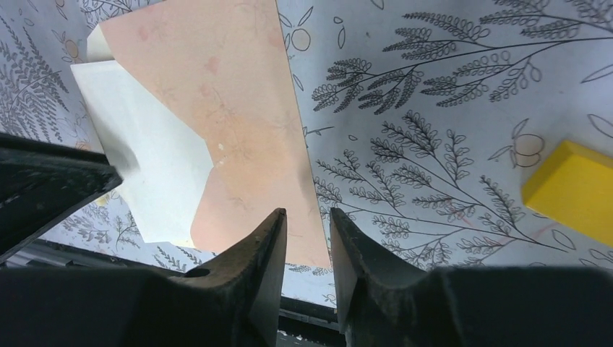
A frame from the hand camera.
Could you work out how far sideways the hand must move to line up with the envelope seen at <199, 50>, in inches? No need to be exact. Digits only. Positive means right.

-2

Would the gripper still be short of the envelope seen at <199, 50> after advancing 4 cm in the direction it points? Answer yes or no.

yes

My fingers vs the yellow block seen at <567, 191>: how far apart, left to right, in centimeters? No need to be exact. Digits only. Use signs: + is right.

9

